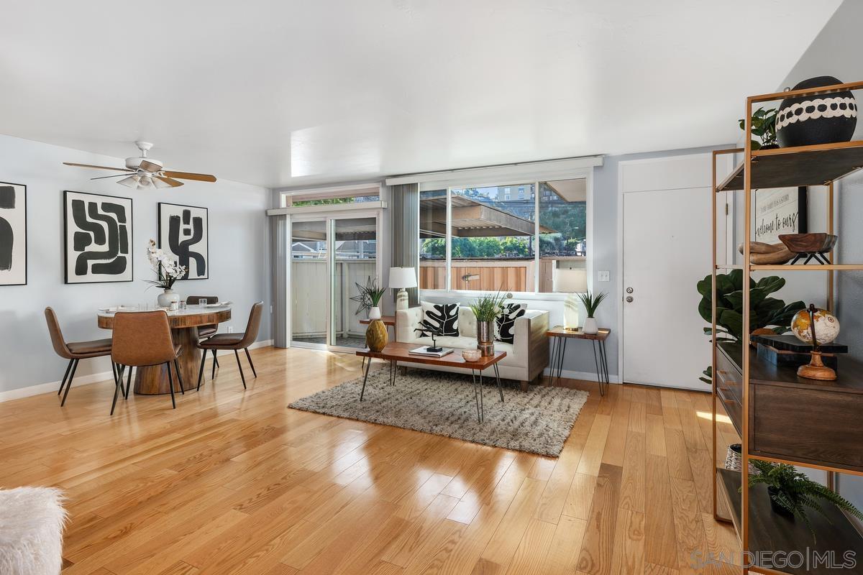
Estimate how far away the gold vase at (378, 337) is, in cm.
374.2
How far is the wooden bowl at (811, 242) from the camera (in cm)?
144.6
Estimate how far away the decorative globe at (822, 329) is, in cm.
145.4
